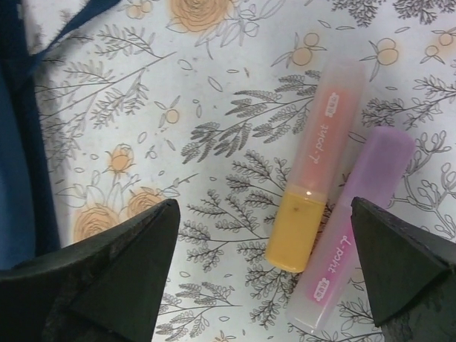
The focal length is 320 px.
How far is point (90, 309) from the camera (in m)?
0.076
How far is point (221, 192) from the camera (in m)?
0.199
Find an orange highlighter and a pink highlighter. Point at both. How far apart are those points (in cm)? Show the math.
Orange highlighter: pixel (297, 231), depth ≈ 17.2 cm
Pink highlighter: pixel (335, 249), depth ≈ 17.4 cm
Difference in the image plane ≈ 2.3 cm
Depth difference = 17.4 - 17.2 = 0.2 cm
Total distance = √(difference in the image plane² + depth difference²) = √(2.3² + 0.2²) = 2.3 cm
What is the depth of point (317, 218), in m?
0.171
